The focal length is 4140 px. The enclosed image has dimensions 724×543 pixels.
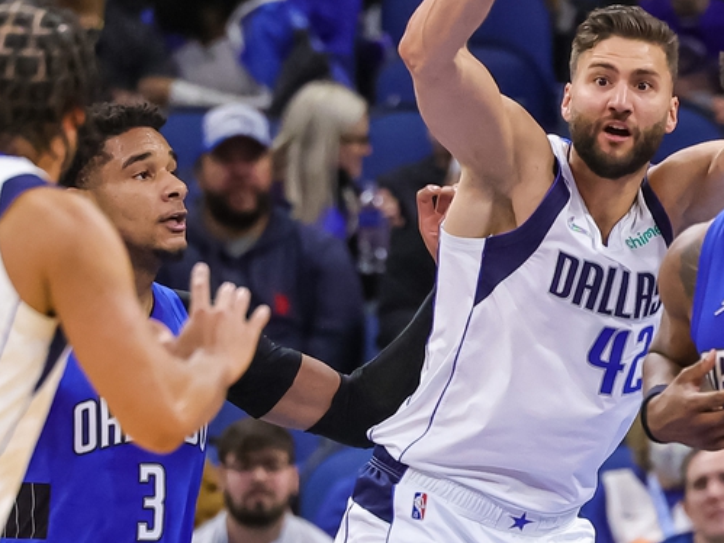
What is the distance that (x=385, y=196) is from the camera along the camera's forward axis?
55.4ft

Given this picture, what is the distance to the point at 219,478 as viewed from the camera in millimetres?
15762

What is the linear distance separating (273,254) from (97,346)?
29.4ft

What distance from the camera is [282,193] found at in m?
17.5

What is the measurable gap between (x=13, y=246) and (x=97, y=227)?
16 cm

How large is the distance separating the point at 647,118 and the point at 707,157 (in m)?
0.87

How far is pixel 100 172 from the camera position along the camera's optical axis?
10.6 meters

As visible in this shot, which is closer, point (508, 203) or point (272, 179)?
point (508, 203)

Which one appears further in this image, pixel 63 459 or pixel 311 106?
pixel 311 106

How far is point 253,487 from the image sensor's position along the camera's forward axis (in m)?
14.3

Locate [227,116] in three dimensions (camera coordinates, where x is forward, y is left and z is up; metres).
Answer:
(16.25, 0.53, 0.61)

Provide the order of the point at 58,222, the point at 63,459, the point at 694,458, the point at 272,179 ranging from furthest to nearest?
the point at 272,179 > the point at 694,458 > the point at 63,459 > the point at 58,222

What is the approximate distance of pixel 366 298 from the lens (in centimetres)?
1814

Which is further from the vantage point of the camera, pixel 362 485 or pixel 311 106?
pixel 311 106

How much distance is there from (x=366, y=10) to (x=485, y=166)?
11.1 meters

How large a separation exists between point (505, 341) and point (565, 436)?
28cm

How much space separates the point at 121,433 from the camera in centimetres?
1014

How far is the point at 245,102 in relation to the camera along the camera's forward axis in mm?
17970

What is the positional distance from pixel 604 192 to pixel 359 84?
29.8 ft

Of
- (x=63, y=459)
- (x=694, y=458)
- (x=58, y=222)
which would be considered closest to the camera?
(x=58, y=222)

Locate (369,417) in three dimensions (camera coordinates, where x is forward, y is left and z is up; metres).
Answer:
(10.84, -0.02, -0.38)

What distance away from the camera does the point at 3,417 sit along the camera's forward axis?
7.58 m

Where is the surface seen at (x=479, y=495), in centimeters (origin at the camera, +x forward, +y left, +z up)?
(1035, -29, -56)
